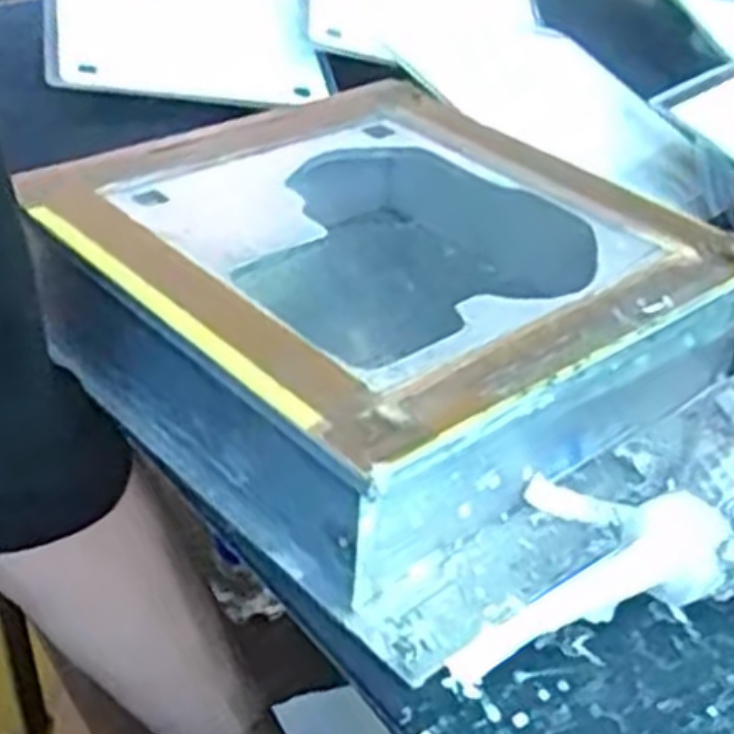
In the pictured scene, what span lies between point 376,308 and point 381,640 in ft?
0.599

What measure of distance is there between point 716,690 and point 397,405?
0.121m

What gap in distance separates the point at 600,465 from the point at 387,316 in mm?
120

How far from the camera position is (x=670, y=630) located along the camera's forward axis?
324mm

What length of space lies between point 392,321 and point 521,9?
0.308 metres

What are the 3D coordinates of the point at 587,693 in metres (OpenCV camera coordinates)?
(0.062, 0.091, 0.303)

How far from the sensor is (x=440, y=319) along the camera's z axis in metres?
0.459

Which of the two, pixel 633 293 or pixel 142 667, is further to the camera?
pixel 142 667

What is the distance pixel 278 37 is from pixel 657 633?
46.0 centimetres

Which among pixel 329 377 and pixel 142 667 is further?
pixel 142 667

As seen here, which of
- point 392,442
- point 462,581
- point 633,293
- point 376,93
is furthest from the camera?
point 376,93

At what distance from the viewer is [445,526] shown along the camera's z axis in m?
0.338

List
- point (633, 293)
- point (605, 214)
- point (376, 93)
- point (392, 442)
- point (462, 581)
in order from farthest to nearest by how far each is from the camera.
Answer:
point (376, 93)
point (605, 214)
point (633, 293)
point (462, 581)
point (392, 442)

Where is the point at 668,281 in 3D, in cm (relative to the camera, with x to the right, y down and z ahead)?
(10.3, -2.9, 37.1)

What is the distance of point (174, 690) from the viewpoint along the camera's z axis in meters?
0.455

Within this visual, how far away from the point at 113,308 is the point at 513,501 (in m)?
0.148

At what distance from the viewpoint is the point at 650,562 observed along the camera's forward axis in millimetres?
305

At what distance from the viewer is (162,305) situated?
1.147 feet

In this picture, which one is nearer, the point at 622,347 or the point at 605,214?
the point at 622,347

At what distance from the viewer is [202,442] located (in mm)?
358

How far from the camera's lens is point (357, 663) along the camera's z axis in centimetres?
31.1

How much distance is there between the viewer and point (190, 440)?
36.4 centimetres

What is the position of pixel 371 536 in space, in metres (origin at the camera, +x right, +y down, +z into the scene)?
(0.001, 0.048, 0.307)
